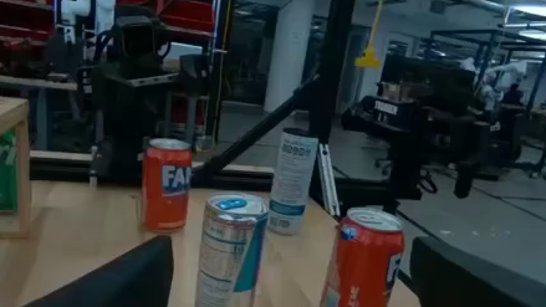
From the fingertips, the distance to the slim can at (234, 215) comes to 21.0 cm.
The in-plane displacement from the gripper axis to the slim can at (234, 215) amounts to 3.4 cm to the left and 7.2 cm down.
